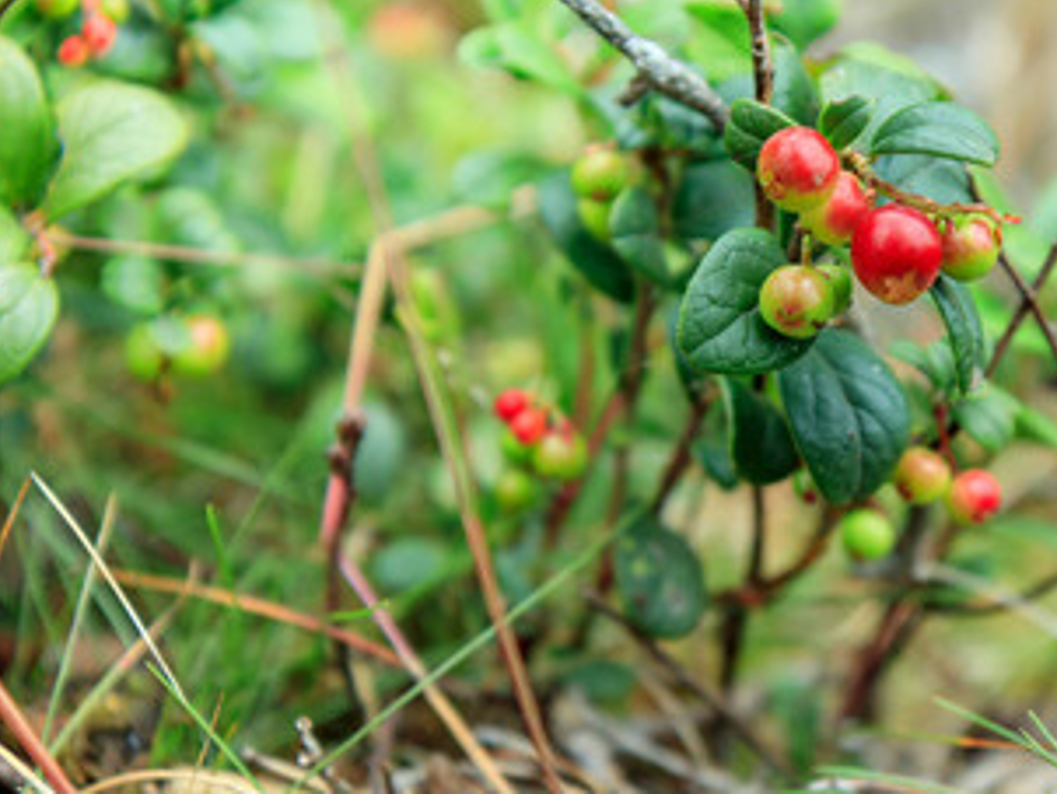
The depth of the sprig of berries at (866, 232) is 0.169 meters.
The depth of the red lingonberry berry at (897, 253) is 0.168 meters.
The depth of the glossy leaf at (845, 414) is 0.189 meters.
The depth of point (512, 561) is 0.236 meters.
The depth of point (922, 131) is 0.175 meters.
